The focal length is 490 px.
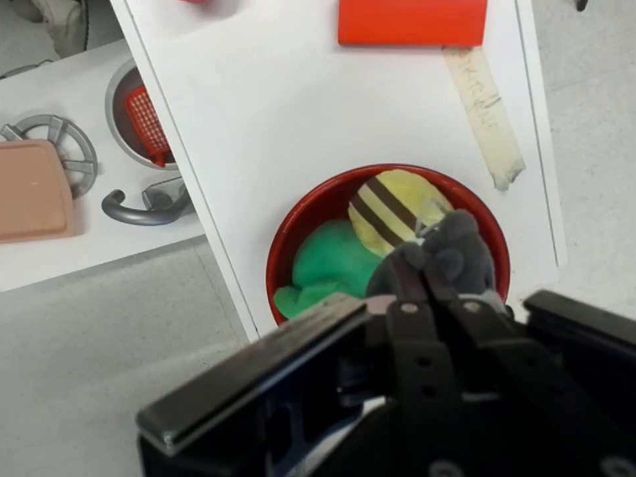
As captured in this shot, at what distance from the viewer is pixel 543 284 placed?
0.37m

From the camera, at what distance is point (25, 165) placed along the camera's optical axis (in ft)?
2.38

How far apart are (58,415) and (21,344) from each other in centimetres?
25.1

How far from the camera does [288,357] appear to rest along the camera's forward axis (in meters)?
0.11

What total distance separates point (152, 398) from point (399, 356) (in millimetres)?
1510

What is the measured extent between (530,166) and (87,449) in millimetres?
1627

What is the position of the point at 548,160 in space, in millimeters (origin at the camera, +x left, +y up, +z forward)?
(-160, 54, 334)

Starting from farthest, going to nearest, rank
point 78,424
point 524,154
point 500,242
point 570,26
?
point 78,424, point 570,26, point 524,154, point 500,242

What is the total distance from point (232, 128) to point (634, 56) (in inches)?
42.66

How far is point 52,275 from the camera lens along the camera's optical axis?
809 millimetres

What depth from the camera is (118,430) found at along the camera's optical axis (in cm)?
149.4

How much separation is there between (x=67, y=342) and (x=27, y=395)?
0.772ft

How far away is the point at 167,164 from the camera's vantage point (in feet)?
2.43

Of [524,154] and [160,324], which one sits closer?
[524,154]

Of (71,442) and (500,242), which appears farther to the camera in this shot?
(71,442)

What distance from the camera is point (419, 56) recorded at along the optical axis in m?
0.32

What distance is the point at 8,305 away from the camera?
4.495 ft

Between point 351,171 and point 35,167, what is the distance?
61.6cm

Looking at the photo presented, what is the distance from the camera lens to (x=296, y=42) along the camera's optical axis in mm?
320

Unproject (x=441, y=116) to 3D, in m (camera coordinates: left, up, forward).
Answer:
(-0.084, 0.083, 0.330)

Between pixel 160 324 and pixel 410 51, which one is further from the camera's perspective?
pixel 160 324

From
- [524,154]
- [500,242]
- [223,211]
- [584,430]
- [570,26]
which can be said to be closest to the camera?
[584,430]

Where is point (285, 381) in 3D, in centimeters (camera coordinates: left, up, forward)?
(0.7, -2.9, 10.0)
